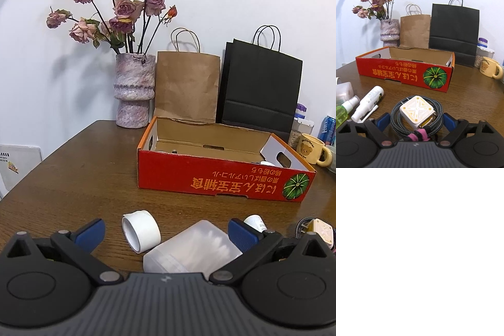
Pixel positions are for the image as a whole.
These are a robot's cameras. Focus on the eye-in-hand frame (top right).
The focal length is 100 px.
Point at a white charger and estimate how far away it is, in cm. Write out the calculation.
Position in the image: (417, 113)
Edges: (406, 120), (427, 101)
Span in pixels = √((427 - 406)² + (120 - 101)²) = 28 px
Actual span ≈ 4.0 cm
Distance = focal length · actual span / span in pixels = 100 · 4.0 / 28 = 14.3 cm
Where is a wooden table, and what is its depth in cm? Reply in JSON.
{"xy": [469, 101], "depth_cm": 22.6}
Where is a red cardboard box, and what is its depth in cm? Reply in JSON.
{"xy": [403, 73], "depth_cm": 26.4}
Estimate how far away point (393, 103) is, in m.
0.21
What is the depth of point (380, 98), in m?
0.21
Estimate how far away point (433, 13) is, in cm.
39.7
